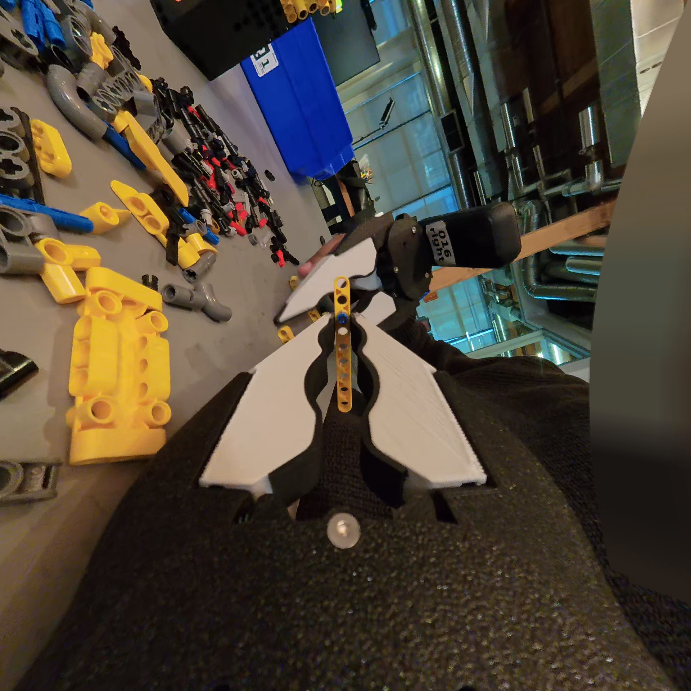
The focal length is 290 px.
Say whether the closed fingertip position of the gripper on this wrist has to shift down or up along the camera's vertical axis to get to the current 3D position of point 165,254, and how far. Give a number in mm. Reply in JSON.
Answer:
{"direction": "up", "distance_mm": 25}

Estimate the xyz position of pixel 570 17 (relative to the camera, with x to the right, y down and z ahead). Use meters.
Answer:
(2.071, -3.019, 2.671)

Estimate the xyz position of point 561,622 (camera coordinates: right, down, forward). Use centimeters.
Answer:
(3.1, 4.0, 4.2)

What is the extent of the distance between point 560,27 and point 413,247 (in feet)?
14.597

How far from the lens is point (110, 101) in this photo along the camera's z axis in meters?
0.115

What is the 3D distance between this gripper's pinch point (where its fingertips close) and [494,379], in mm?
245

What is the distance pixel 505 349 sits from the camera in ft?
12.745

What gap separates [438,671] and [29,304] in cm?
11.3

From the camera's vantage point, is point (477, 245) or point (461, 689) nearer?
point (461, 689)

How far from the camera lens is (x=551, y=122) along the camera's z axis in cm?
329.1

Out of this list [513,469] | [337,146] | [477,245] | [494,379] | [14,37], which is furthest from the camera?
[337,146]

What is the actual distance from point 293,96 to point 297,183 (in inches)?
4.16

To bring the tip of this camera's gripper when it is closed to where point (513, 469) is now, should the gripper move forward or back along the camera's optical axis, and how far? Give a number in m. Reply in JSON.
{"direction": "back", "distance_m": 0.086}

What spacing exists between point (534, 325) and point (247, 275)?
14.586 feet

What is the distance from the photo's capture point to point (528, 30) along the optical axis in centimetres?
322.4

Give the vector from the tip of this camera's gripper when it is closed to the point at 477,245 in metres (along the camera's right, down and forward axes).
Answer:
(0.101, -0.062, 0.069)

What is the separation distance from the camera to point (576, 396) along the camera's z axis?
26.9 cm

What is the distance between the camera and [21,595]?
56 millimetres

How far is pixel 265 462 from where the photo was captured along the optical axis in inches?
2.66

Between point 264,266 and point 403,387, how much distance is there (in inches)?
6.88

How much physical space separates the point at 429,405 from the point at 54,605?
0.095 meters

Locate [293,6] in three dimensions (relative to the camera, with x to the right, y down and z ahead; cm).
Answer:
(-3.7, -24.4, 20.9)

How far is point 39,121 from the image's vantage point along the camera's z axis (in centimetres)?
8.6

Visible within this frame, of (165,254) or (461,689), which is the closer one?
(461,689)

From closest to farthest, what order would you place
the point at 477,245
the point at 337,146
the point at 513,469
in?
the point at 513,469, the point at 477,245, the point at 337,146

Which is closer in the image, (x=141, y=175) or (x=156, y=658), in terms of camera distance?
(x=156, y=658)

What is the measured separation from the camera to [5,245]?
0.220 ft
